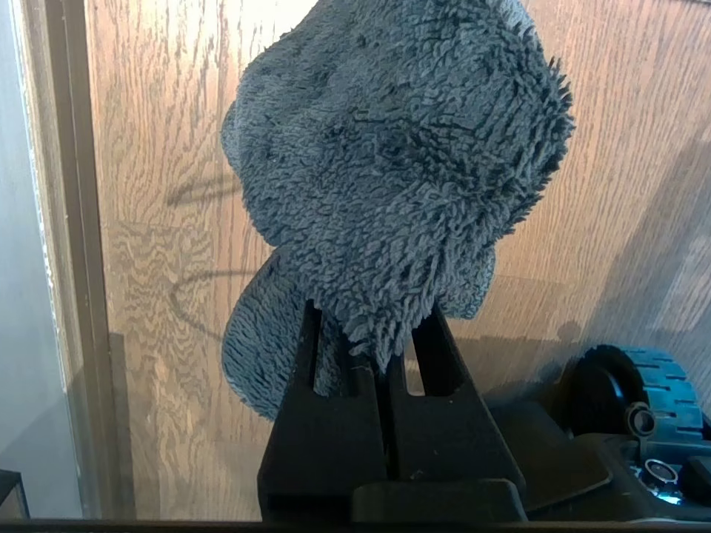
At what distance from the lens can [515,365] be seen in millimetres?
590

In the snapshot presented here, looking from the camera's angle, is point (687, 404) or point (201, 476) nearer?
point (687, 404)

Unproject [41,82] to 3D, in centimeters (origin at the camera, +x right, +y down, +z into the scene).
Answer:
(-24.2, -14.2, 35.7)

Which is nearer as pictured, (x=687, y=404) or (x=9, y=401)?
(x=9, y=401)

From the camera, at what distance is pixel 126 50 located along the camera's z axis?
1.350 feet

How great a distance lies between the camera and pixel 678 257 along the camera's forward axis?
535 millimetres

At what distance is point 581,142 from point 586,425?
297mm

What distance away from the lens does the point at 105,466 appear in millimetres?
587

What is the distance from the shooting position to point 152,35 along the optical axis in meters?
0.409

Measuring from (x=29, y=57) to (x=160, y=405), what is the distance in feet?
1.353

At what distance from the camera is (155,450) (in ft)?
2.046

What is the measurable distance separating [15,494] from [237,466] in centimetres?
32.9

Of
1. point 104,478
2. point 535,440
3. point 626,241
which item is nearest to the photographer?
point 535,440

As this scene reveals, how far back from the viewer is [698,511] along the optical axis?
361 millimetres

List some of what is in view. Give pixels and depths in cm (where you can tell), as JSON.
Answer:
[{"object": "cloth", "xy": [396, 162]}, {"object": "floor", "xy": [626, 149], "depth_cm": 48.0}]

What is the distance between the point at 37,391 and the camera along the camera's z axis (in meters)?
0.433

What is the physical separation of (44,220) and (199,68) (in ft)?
0.621

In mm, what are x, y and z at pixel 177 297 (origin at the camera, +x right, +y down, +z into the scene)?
(-199, 34, 525)
